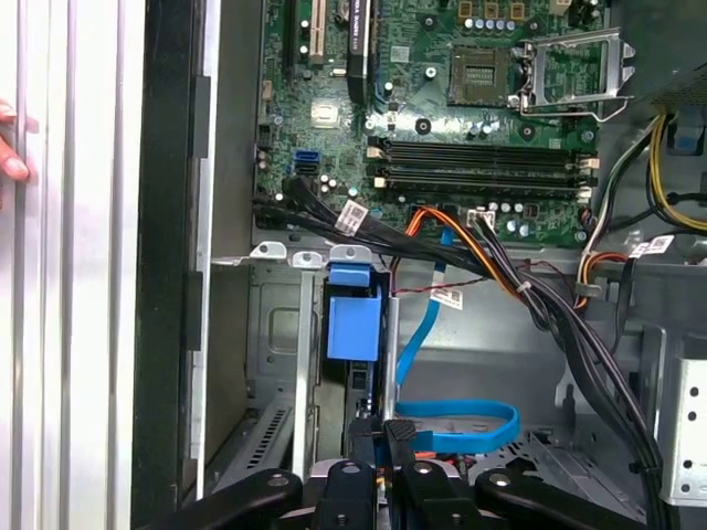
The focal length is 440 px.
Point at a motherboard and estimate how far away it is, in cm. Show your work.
Location: (389, 96)
Edges: (260, 106), (596, 124)
Apparent size = √((596 - 260)² + (124 - 106)²) = 336 px
Real size ≈ 24.5 cm
Depth = focal length · real size / apparent size = 440 · 24.5 / 336 = 32.1 cm
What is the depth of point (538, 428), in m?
0.342
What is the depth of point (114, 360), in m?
0.352
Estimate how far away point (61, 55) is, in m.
0.344
